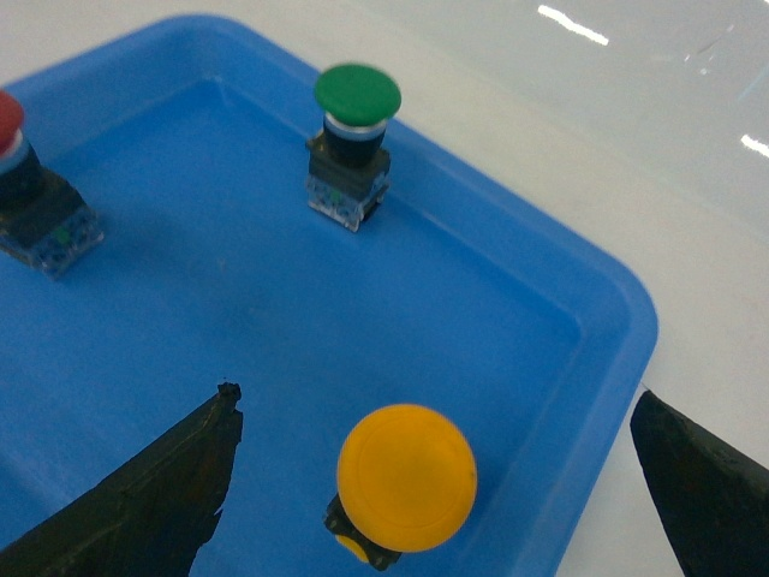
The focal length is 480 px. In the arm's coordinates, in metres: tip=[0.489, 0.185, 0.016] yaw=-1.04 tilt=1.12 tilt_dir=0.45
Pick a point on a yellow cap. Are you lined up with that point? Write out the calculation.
Yellow cap: pixel (406, 480)
Spot straight below the gripper: (403, 455)
Error right in the image ≈ 0.001 m
Error up in the image ≈ -0.006 m
Image right, in the arm's axes = (cos(yaw), sin(yaw)) = (cos(-1.04), sin(-1.04)) = (0.506, -0.862)
Image up, in the arm's axes = (-sin(yaw), cos(yaw)) = (0.862, 0.506)
Move = error right × image right + error up × image up = 0.001 × (0.506, -0.862) + (-0.006) × (0.862, 0.506) = (-0.005, -0.004) m
Goal = tip + move = (0.489, 0.185) + (-0.005, -0.004) = (0.484, 0.181) m
Distance to move = √((-0.005)² + (-0.004)²) = 0.006 m
Lined up (within 0.02 m)? 0.006 < 0.02, so yes
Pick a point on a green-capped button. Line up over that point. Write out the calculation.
Green-capped button: pixel (358, 95)
Spot straight below the gripper: (403, 455)
Error right in the image ≈ -0.021 m
Error up in the image ≈ 0.155 m
Image right, in the arm's axes = (cos(yaw), sin(yaw)) = (cos(-1.04), sin(-1.04)) = (0.506, -0.862)
Image up, in the arm's axes = (-sin(yaw), cos(yaw)) = (0.862, 0.506)
Move = error right × image right + error up × image up = -0.021 × (0.506, -0.862) + 0.155 × (0.862, 0.506) = (0.123, 0.097) m
Goal = tip + move = (0.489, 0.185) + (0.123, 0.097) = (0.612, 0.282) m
Distance to move = √(0.123² + 0.097²) = 0.157 m
Lined up before moving (within 0.02 m)? 0.157 ≥ 0.02, so no
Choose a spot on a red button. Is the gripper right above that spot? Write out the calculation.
Red button: pixel (12, 113)
Spot straight below the gripper: (403, 455)
Error right in the image ≈ -0.145 m
Error up in the image ≈ 0.114 m
Image right, in the arm's axes = (cos(yaw), sin(yaw)) = (cos(-1.04), sin(-1.04)) = (0.506, -0.862)
Image up, in the arm's axes = (-sin(yaw), cos(yaw)) = (0.862, 0.506)
Move = error right × image right + error up × image up = -0.145 × (0.506, -0.862) + 0.114 × (0.862, 0.506) = (0.025, 0.183) m
Goal = tip + move = (0.489, 0.185) + (0.025, 0.183) = (0.514, 0.368) m
Distance to move = √(0.025² + 0.183²) = 0.185 m
Lined up (within 0.02 m)? 0.185 ≥ 0.02, so no
